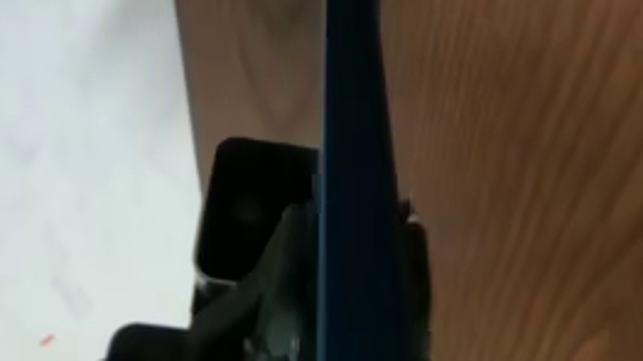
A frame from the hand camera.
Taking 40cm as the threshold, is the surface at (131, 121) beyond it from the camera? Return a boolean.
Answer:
True
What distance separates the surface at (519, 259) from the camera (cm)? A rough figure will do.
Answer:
46cm, roughly.
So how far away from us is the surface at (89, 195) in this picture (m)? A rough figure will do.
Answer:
It's 0.58m away.
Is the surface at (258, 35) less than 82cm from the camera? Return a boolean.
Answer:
True
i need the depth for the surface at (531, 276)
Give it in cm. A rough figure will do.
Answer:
I'd estimate 46cm.
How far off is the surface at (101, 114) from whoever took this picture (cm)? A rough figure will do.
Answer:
Close to 56cm.
